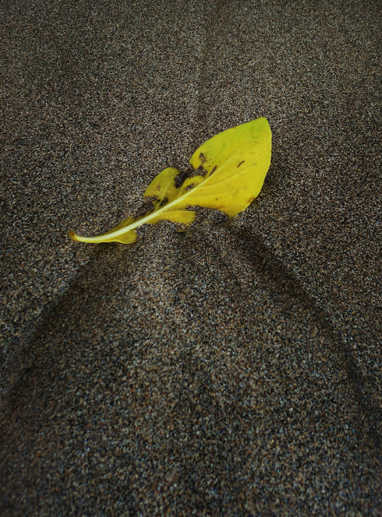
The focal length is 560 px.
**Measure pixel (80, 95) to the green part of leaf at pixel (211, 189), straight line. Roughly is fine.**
109 millimetres

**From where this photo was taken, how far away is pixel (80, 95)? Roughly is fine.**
329 millimetres

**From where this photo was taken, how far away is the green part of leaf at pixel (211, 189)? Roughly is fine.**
282 millimetres

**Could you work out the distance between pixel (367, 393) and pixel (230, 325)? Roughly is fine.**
66 millimetres

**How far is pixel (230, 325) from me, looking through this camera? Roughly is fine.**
247 millimetres

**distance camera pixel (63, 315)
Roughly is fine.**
250 millimetres

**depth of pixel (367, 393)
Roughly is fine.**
239 millimetres

